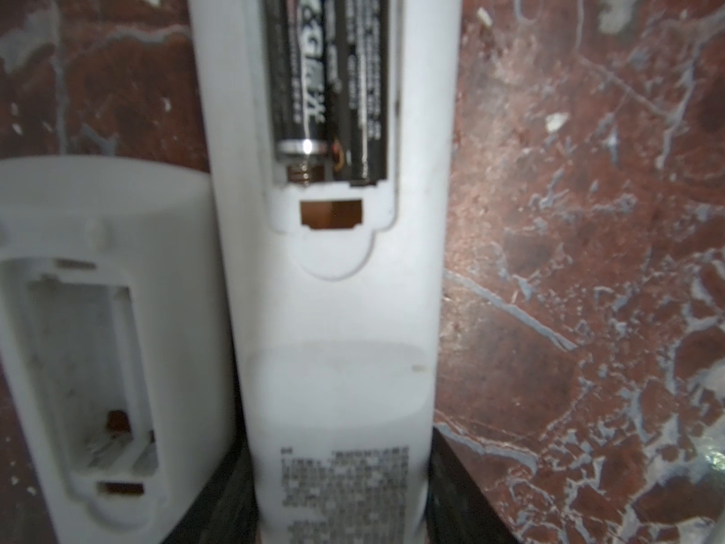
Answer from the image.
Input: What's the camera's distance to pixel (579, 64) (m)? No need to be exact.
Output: 0.07 meters.
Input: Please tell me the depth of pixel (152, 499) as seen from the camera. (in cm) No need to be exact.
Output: 7 centimeters.
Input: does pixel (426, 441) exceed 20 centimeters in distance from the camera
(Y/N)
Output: N.
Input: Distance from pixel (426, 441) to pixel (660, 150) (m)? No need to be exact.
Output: 0.09 meters.
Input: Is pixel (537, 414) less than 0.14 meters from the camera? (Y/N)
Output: Y.
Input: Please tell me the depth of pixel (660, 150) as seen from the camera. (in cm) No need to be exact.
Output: 8 centimeters.
